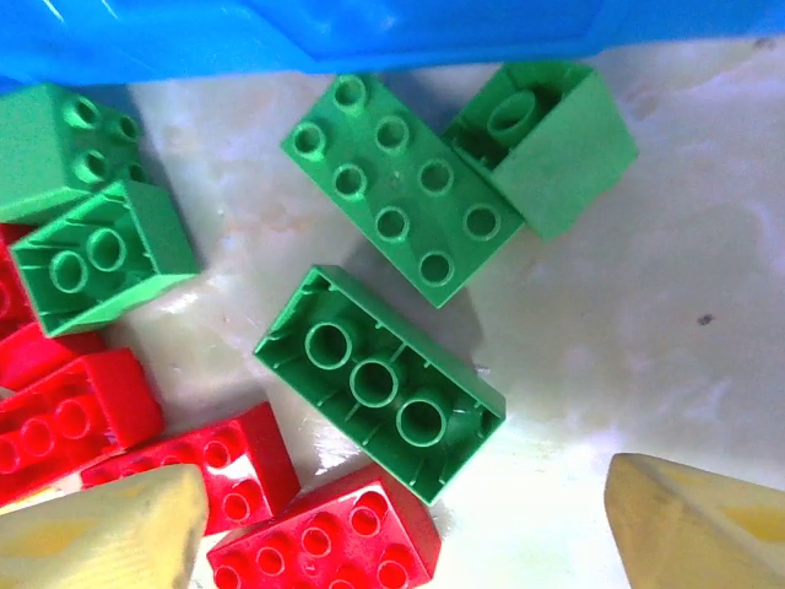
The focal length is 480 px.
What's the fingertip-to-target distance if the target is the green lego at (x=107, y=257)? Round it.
0.12 m
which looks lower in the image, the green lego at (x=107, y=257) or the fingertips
The fingertips
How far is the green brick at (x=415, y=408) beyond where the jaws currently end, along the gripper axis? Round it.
0.04 m
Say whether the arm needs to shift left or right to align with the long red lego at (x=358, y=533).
Left
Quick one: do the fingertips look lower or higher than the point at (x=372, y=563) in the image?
Higher
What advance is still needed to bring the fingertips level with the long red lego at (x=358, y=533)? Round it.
0.02 m
